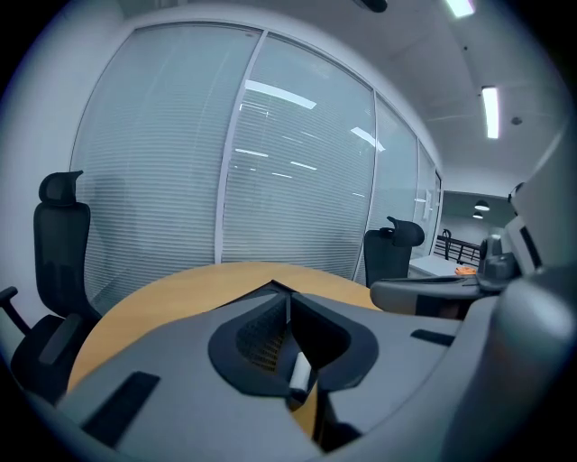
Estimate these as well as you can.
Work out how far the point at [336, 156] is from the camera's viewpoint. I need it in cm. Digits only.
83.3

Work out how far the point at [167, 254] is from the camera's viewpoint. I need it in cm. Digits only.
56.0

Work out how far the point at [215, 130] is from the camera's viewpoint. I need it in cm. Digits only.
53.9

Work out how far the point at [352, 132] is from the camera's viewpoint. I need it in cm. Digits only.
85.2

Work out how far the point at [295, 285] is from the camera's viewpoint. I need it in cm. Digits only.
54.2

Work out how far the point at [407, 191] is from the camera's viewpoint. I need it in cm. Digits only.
132.8

